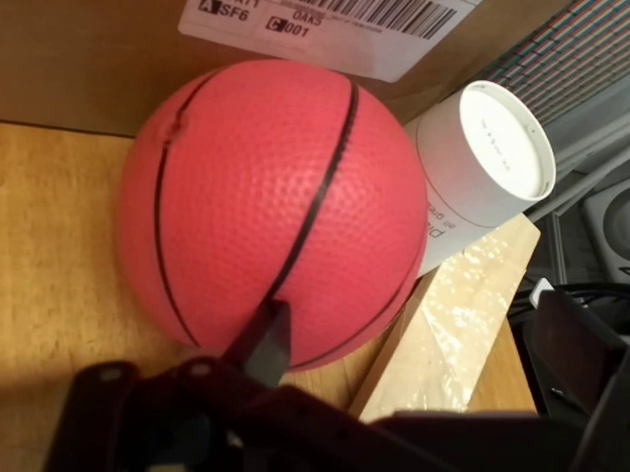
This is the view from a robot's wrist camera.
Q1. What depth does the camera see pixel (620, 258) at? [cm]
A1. The depth is 207.8 cm.

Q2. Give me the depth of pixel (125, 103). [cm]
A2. It's about 21.4 cm away.

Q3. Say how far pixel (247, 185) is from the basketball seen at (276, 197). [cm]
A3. I get 0.9 cm.

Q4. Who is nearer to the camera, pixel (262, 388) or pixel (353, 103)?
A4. Closer: pixel (262, 388)

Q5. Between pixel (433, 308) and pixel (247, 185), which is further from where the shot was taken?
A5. It's pixel (433, 308).

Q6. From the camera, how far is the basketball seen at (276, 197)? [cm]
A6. The camera is 14.1 cm from the basketball seen at (276, 197).

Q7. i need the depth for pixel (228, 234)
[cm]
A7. Around 14.2 cm.

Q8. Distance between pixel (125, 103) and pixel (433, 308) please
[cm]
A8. I'd say 18.6 cm.

